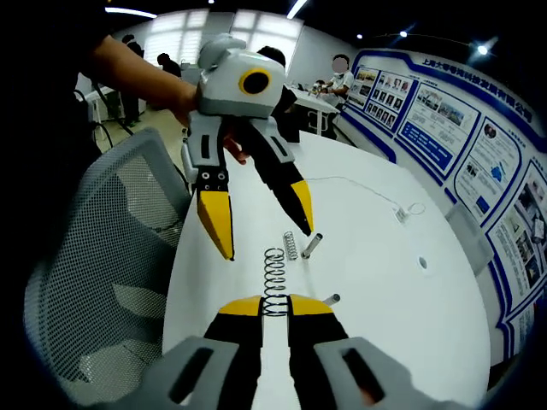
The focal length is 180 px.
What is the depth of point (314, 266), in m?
0.30
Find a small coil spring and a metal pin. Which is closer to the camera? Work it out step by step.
Small coil spring: at (291, 249), depth ≈ 29.7 cm
Metal pin: at (318, 238), depth ≈ 26.6 cm
Depths: 26.6 < 29.7
Closer: metal pin
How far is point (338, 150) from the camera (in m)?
0.73
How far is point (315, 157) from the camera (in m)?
0.60
